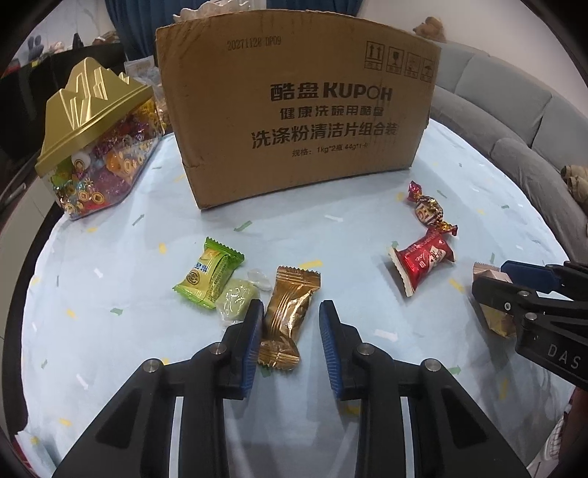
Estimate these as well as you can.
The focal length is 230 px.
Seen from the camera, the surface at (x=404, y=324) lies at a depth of 12 cm.
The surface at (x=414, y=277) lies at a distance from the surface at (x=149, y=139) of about 37 cm.
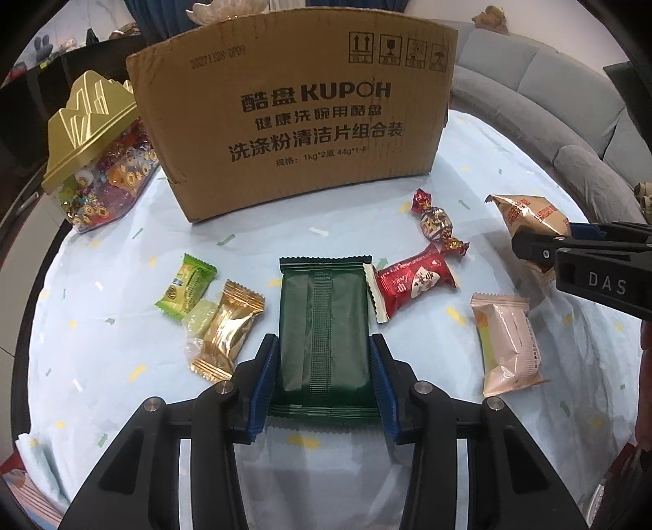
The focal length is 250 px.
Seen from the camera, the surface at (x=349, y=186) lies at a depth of 21 cm.
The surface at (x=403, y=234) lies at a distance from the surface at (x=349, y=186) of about 7 cm.
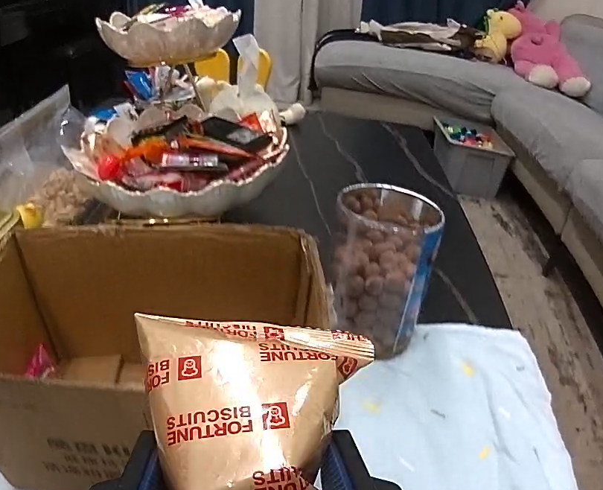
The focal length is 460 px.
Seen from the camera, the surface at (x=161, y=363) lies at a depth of 10 cm.
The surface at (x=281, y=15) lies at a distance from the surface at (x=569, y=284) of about 195 cm.
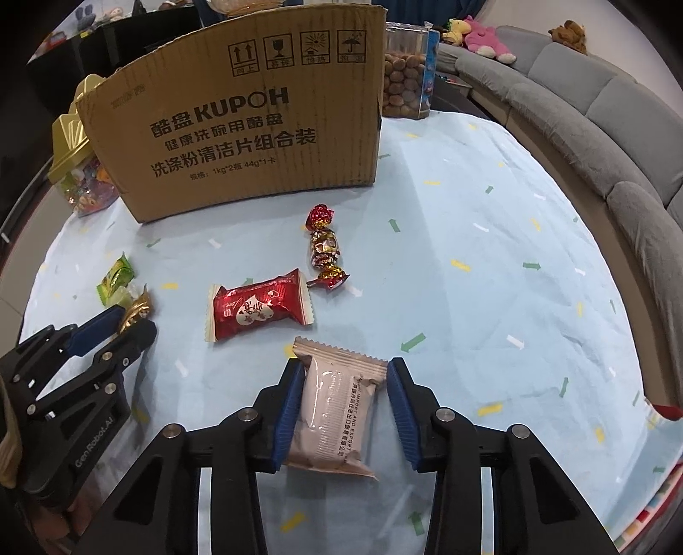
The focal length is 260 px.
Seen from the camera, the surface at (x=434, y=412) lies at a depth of 7 cm.
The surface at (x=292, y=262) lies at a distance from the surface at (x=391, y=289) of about 7 cm.
